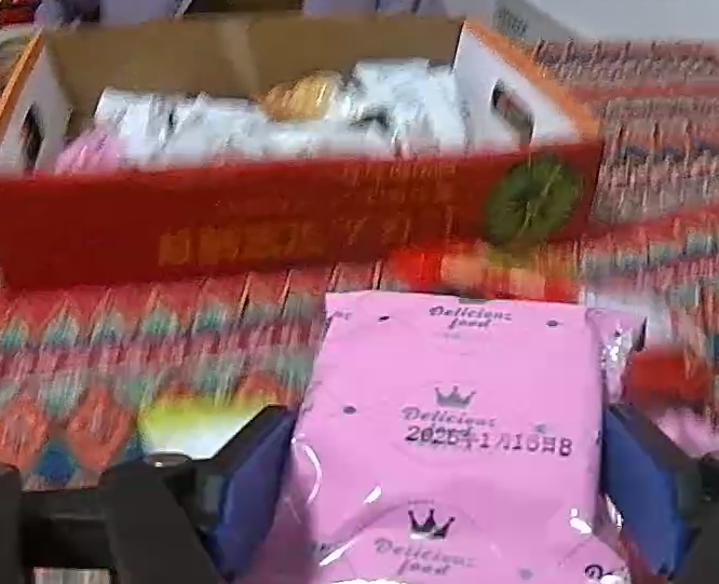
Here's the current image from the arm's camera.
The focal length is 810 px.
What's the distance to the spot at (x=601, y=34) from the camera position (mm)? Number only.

1290

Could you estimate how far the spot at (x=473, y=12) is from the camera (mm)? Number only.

1754

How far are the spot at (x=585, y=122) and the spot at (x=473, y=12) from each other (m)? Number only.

1.43

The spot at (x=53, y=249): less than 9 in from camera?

no

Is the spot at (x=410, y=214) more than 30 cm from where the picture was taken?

yes

